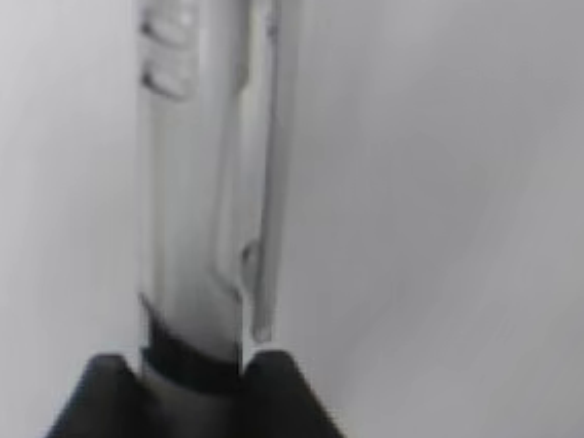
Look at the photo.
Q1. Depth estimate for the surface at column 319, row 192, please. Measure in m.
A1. ~0.168 metres

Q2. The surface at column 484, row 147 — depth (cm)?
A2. ~16.8 centimetres

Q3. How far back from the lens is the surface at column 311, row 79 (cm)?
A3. ~16.1 centimetres

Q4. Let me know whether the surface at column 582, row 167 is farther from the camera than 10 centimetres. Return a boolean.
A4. true

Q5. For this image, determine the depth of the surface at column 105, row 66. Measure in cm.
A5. ~15.7 centimetres

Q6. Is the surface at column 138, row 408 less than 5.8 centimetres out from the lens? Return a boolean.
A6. false

